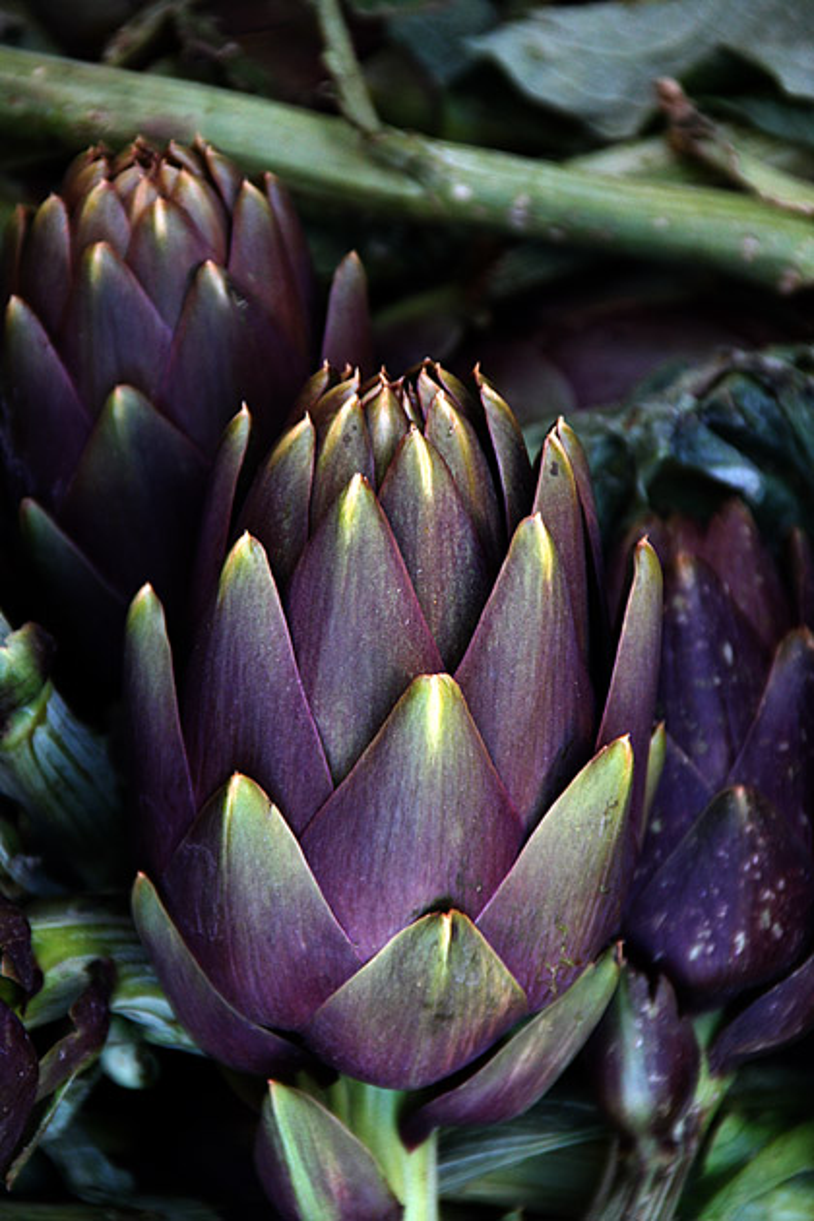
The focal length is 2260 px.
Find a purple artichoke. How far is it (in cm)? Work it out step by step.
Pixel: (394, 754)
Opposite edges: (353, 1214), (429, 365)
Span in the image = √((429 − 353)² + (1214 − 365)²) = 852 px
True span ≈ 11.6 cm
Depth = focal length × true span ÷ span in the image = 2260 × 11.6 ÷ 852 = 30.8 cm
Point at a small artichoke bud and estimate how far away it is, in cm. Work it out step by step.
Pixel: (644, 1059)
Opposite edges: (642, 973), (648, 1138)
Span in the image = √((648 − 642)² + (1138 − 973)²) = 165 px
True span ≈ 2.5 cm
Depth = focal length × true span ÷ span in the image = 2260 × 2.5 ÷ 165 = 34.2 cm
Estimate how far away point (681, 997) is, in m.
0.345
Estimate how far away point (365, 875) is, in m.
0.301
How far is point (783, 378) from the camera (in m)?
0.421
